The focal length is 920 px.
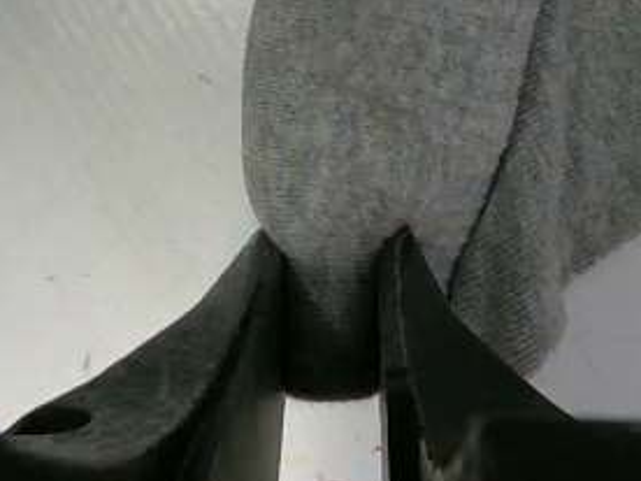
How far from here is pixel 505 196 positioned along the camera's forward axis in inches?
5.71

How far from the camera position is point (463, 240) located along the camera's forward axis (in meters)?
0.146

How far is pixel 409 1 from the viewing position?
0.127 metres

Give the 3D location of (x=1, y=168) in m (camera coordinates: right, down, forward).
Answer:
(-0.065, -0.015, 0.189)

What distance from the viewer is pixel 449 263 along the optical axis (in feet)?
0.481

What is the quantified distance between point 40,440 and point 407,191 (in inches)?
2.94

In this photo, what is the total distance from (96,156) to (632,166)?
0.101 m

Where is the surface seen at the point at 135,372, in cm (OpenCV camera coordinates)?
(-1.8, 1.3, 9.1)

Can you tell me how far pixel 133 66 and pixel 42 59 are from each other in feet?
0.063

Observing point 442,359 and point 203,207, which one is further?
point 203,207

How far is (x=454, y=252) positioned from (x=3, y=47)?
3.84 inches

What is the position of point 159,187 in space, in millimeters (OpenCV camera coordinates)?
(-31, -11, 180)

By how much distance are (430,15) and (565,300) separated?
6.4cm

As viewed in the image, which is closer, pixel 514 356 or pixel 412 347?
pixel 412 347

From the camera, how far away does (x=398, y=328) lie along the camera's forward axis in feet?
0.333

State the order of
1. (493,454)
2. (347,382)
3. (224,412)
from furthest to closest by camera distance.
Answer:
1. (347,382)
2. (224,412)
3. (493,454)

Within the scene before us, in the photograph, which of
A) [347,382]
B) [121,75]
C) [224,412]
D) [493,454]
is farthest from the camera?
[121,75]

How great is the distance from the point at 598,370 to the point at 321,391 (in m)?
0.060

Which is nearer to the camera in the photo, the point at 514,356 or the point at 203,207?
the point at 514,356

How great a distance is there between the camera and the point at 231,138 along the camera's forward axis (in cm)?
17.2

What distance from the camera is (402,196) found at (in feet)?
0.442

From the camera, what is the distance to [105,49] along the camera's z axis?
17.2 cm

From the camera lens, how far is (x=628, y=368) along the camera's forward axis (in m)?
0.167
